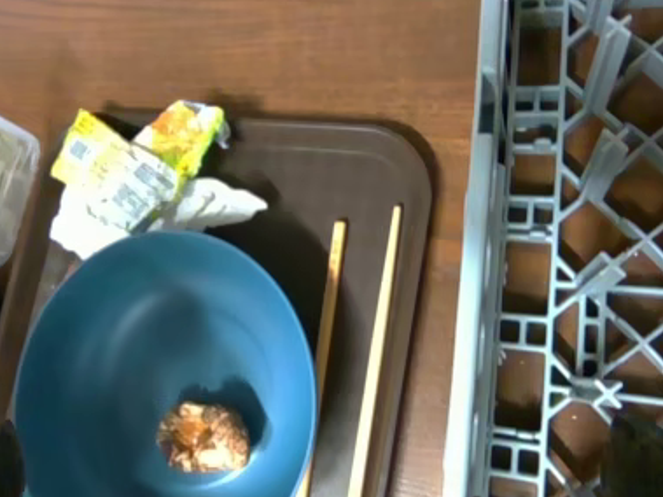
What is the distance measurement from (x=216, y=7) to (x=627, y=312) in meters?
0.354

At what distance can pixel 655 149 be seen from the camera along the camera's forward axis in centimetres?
30.4

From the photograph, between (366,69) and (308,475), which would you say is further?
(366,69)

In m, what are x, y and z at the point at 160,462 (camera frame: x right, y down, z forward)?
(-0.113, 0.141, 0.366)

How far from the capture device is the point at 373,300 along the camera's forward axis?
34.8 centimetres

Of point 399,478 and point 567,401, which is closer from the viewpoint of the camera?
point 567,401

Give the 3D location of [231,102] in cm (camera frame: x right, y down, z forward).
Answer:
(-7.3, -10.6, 41.3)

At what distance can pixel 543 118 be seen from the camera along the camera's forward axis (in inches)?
13.01

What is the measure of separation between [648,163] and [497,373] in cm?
14.2

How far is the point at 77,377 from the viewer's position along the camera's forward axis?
377mm

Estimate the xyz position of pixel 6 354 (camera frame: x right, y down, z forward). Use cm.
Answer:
(-24.5, 8.0, 41.6)

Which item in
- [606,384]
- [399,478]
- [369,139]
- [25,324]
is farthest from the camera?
[25,324]

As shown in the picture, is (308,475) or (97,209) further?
(97,209)

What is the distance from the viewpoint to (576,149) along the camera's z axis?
329 millimetres

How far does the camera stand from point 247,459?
0.332 meters

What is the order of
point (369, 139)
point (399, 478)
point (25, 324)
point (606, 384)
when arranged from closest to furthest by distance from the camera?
point (606, 384)
point (399, 478)
point (369, 139)
point (25, 324)

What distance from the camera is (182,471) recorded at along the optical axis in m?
0.360

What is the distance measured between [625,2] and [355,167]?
0.182 m

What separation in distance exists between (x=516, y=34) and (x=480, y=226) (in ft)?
0.548

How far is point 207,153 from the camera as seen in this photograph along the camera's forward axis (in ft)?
1.322

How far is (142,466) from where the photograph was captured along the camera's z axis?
368 mm

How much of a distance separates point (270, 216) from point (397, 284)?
0.324 ft

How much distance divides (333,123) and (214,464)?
228 millimetres
